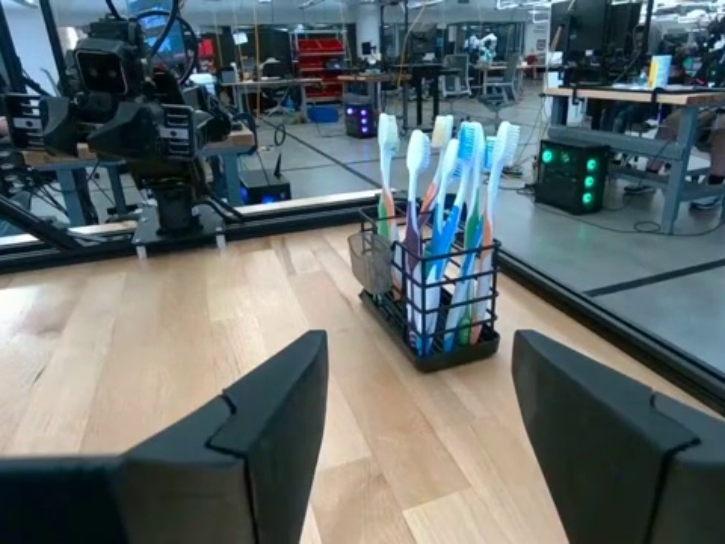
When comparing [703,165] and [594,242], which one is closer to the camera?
[594,242]

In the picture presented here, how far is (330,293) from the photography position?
0.550 metres

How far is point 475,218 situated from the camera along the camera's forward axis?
0.389m

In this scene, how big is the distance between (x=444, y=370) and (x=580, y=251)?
2668 mm

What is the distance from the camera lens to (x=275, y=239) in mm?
729

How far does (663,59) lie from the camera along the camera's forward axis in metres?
2.942

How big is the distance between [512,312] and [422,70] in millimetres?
5496

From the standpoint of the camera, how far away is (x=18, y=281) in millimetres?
623

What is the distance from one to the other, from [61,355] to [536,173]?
362.4 centimetres

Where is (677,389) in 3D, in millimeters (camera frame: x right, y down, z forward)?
(238, 88, 358)

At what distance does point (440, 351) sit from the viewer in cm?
40.6

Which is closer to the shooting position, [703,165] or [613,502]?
[613,502]

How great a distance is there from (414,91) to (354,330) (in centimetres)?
573.7

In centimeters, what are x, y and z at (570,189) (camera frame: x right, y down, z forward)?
(145.7, -57.7, 336.1)

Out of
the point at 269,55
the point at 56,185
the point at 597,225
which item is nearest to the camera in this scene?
the point at 56,185

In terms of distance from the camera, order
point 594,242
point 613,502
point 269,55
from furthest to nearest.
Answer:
point 269,55 > point 594,242 > point 613,502

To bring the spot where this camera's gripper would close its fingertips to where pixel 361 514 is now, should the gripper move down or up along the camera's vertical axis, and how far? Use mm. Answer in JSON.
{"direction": "down", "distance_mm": 120}

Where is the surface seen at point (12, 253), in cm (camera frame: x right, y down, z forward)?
(-47.2, -2.6, 67.4)

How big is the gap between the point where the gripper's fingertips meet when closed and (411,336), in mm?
309

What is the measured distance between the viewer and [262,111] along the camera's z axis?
595.9 cm

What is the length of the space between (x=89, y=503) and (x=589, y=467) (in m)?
0.069

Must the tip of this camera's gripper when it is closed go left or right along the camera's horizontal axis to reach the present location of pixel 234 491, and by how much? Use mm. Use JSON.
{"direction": "left", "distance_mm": 29}

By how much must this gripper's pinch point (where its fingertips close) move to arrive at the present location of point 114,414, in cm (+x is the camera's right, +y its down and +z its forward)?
(-20.2, 9.0, 26.6)

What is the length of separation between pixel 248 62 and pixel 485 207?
5.933 metres

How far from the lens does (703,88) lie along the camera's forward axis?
2.886m

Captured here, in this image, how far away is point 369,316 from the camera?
49.7 centimetres
